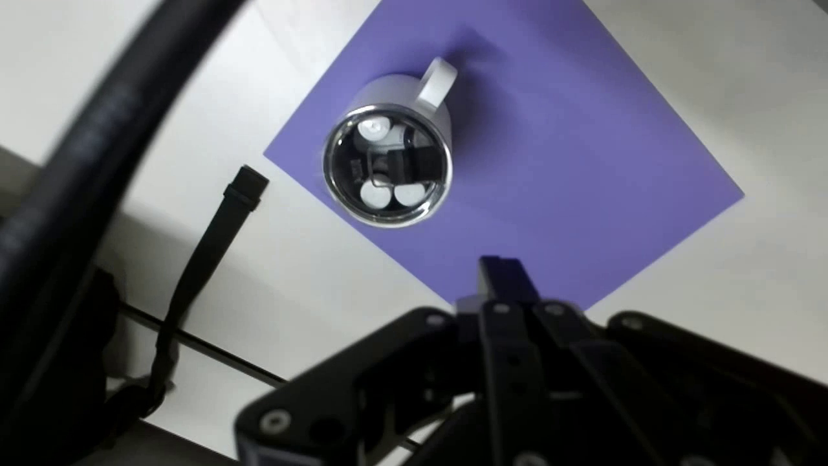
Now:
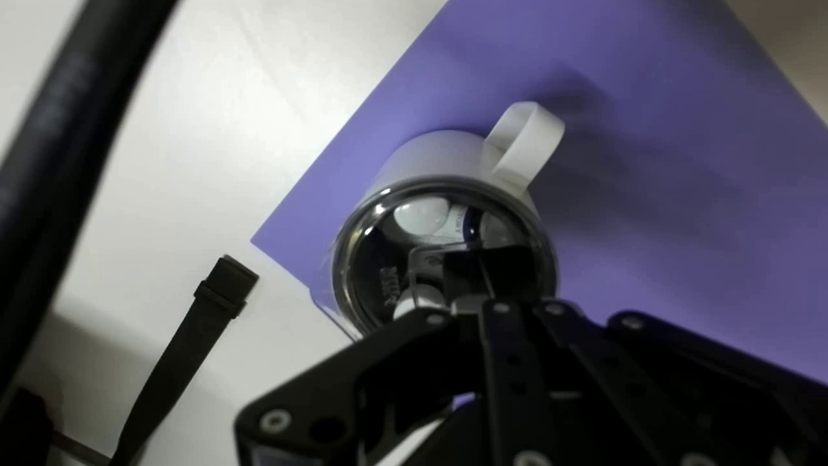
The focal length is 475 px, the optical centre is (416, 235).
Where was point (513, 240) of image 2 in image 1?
[430, 144]
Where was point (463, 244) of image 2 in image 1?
[402, 146]
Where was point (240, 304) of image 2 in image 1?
[256, 201]
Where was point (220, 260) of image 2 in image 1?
[241, 168]
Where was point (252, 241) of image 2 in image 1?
[264, 154]
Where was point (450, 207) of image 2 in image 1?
[393, 124]
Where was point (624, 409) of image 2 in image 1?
on the gripper
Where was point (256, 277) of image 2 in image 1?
[267, 180]
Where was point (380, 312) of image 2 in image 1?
[352, 187]
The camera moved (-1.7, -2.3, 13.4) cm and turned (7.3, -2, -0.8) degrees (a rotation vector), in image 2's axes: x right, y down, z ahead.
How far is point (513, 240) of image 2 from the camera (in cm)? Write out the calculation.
Match in image 1: (430, 144)
Lens distortion: small
With the camera's turn undone = (430, 144) rotated by (-7.3, 2, 0.8) degrees = (447, 206)
Disparity in x = 447 - 513 = -66 px
Pixels from centre = 447 - 416 = 31 px
Depth = (focal length · move right - pixels from centre · move ahead) / disparity = (475 · (-1.7) - 31 · 13.4) / (-66) = (-807.5 - 415.4) / (-66) = -1222.9 / (-66) = 18.5 cm
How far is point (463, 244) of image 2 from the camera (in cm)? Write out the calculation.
Match in image 1: (402, 146)
Lens distortion: small
With the camera's turn undone = (402, 146) rotated by (-7.3, 2, 0.8) degrees = (420, 207)
Disparity in x = 420 - 463 = -43 px
Pixels from centre = 420 - 416 = 4 px
Depth = (focal length · move right - pixels from centre · move ahead) / disparity = (475 · (-1.7) - 4 · 13.4) / (-43) = (-807.5 - 53.6) / (-43) = -861.1 / (-43) = 20.0 cm
